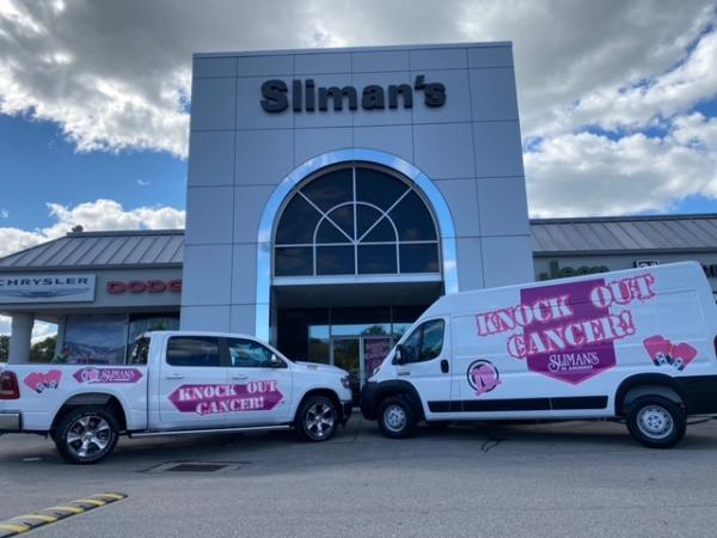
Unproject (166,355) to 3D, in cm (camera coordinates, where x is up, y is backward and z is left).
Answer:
(-137, -843, 303)

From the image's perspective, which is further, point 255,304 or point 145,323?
point 145,323

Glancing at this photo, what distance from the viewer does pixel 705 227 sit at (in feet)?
64.1

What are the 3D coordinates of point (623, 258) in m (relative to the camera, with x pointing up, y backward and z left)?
(0.33, -17.17, -8.51)

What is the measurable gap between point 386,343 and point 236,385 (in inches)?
399

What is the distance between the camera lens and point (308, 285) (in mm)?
15070

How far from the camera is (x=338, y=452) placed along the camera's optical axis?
833 cm

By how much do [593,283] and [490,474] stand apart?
3988 mm

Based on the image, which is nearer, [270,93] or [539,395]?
[539,395]

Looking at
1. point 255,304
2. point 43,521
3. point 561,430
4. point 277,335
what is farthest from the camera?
point 277,335

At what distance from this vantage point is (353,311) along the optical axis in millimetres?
18891

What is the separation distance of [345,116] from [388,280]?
5128 mm

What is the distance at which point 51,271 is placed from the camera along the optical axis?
57.3ft

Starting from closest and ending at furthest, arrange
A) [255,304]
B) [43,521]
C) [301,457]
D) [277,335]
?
[43,521], [301,457], [255,304], [277,335]

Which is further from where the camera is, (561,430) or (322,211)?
(322,211)

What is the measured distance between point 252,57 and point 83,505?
14.2 m

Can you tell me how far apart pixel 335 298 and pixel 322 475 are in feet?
35.6

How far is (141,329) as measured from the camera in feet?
63.8

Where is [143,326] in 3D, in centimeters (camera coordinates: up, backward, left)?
(-211, -1942, 780)

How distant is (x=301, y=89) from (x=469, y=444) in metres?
11.6

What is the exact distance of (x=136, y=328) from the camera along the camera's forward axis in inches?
765

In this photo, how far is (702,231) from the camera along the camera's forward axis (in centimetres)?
1925

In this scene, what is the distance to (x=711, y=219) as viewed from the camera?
20.3 meters
